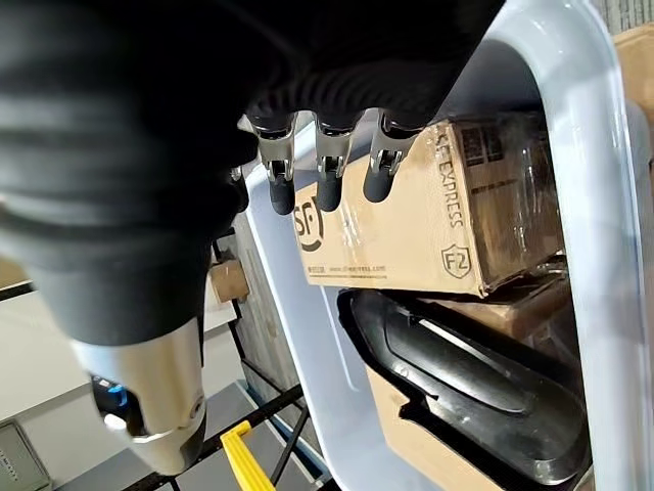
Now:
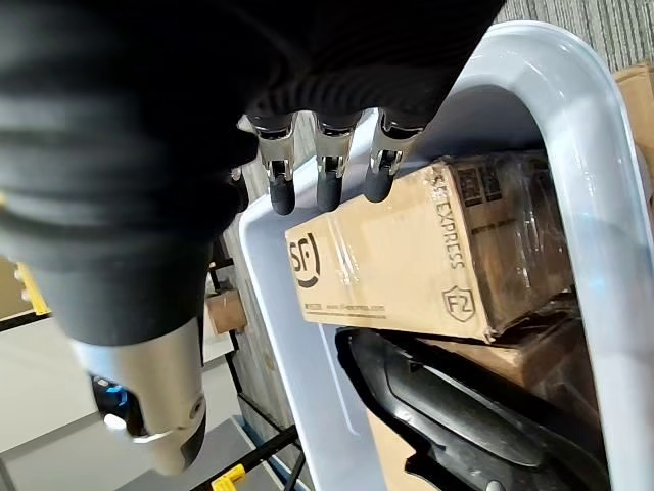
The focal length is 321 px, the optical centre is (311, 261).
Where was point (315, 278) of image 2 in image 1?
[318, 242]
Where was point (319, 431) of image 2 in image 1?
[321, 386]
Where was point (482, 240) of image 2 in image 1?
[482, 200]
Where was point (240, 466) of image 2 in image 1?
[246, 422]
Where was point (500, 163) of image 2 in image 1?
[503, 123]
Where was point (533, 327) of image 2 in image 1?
[526, 286]
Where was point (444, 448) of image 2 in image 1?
[436, 398]
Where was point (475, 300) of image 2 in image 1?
[472, 257]
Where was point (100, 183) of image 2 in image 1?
on the gripper
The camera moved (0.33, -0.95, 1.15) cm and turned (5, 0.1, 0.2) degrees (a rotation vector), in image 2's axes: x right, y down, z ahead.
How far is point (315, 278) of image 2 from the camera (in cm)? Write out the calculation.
Match in image 1: (318, 242)
Lens distortion: small
With the camera's turn undone = (318, 242) rotated by (-5, -0.1, -0.2) degrees = (317, 270)
Shift in y = 270 − 278 = -8 px, too small to triangulate
Depth ≈ 37.8 cm
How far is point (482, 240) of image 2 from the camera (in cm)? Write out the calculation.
Match in image 1: (482, 200)
Lens distortion: small
With the camera's turn undone = (482, 200) rotated by (-5, -0.1, -0.2) degrees = (479, 228)
Shift in y = 228 − 240 = -12 px
Pixels from centre = 228 − 261 = -33 px
Depth = (focal length × move down − pixels from centre × move ahead) ÷ shift = (321 × (-0.95) − (-33) × 1.15) ÷ (-12) = (-304.95 − (-37.95)) ÷ (-12) = -267 ÷ (-12) = 22.2 cm
